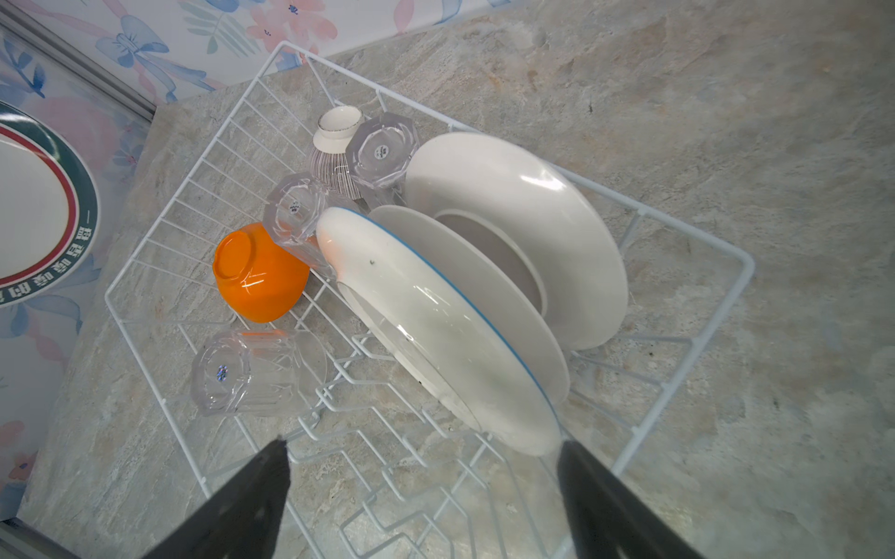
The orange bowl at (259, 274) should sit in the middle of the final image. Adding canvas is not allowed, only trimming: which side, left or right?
Right
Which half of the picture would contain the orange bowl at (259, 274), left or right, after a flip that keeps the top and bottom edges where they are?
Right
